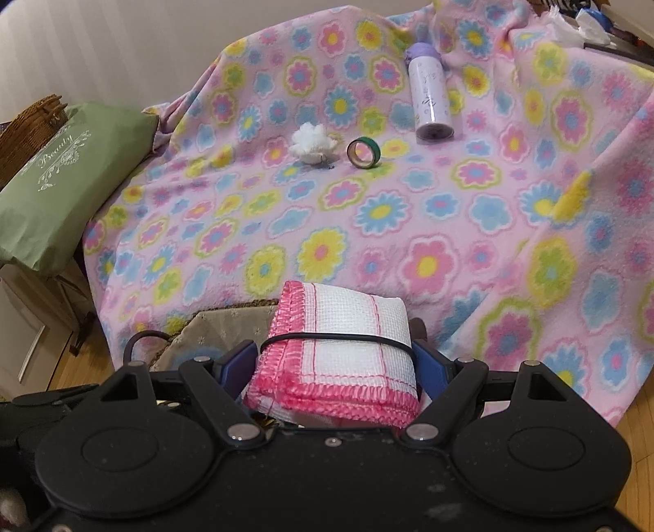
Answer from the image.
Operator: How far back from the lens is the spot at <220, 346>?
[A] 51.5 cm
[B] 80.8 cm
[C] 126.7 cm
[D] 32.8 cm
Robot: D
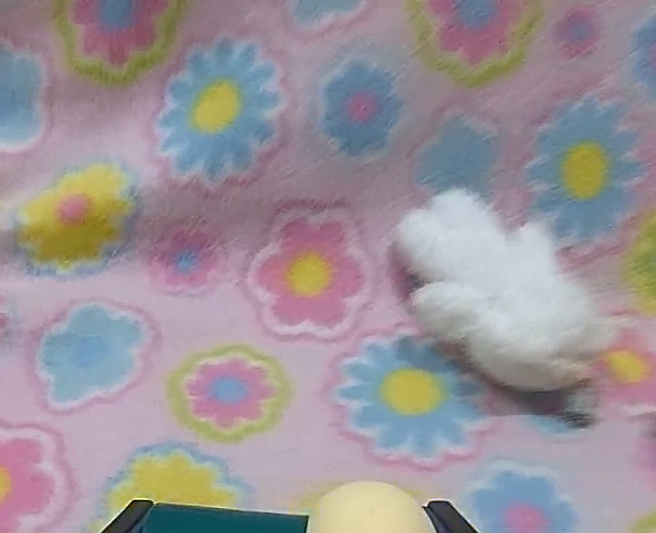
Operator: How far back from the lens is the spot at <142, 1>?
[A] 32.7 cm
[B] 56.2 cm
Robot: A
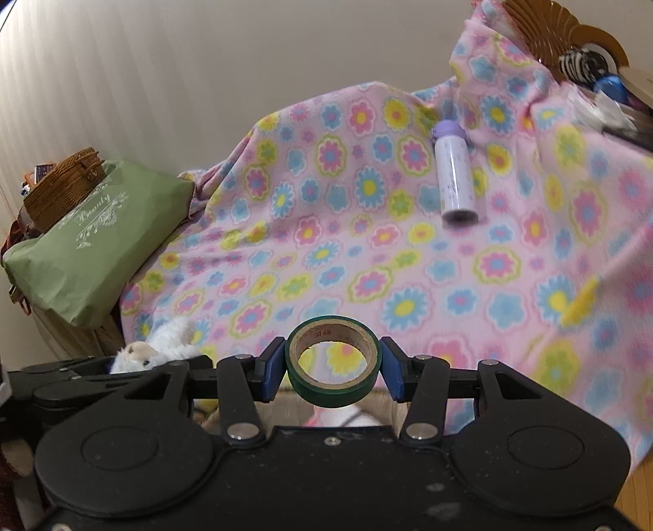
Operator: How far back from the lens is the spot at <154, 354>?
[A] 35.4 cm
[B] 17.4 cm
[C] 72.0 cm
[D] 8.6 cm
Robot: B
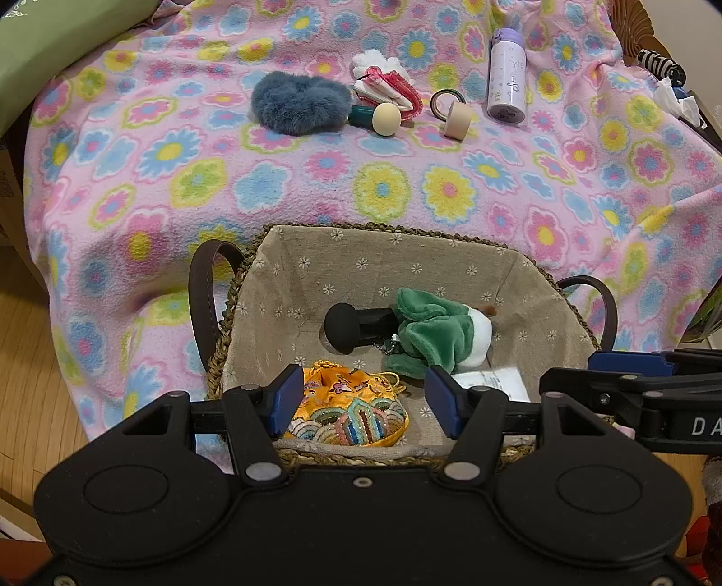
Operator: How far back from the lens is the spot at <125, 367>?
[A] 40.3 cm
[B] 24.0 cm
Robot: B
